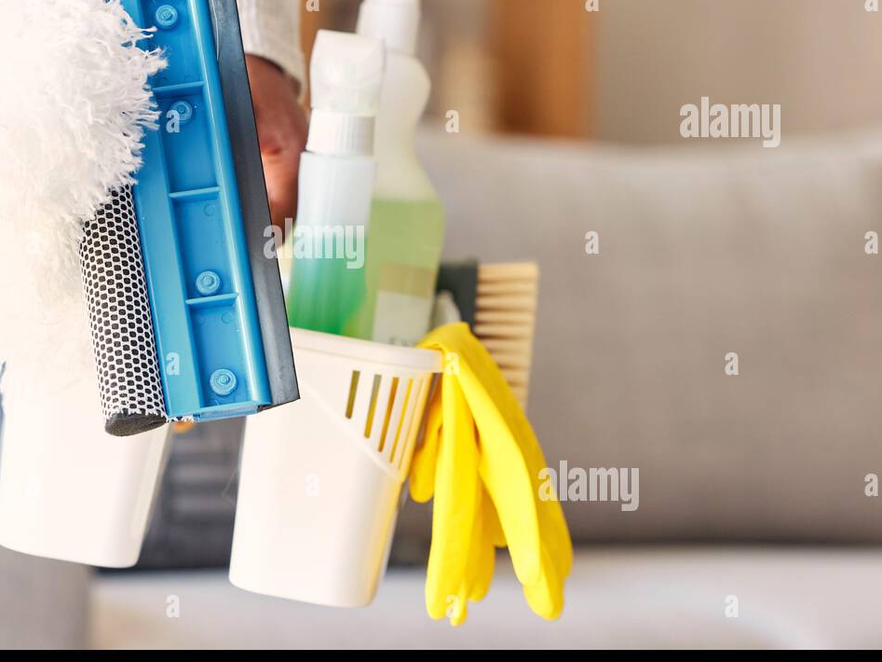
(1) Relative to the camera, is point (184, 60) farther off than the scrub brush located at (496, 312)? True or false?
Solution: false
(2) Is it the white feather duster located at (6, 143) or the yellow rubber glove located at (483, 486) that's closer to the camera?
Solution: white feather duster
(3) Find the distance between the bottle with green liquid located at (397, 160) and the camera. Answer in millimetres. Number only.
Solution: 892
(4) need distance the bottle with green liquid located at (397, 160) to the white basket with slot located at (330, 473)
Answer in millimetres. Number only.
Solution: 171
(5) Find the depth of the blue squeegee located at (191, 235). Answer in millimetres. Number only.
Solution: 779
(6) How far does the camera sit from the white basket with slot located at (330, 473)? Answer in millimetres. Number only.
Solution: 827
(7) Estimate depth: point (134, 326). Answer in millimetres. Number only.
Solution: 786
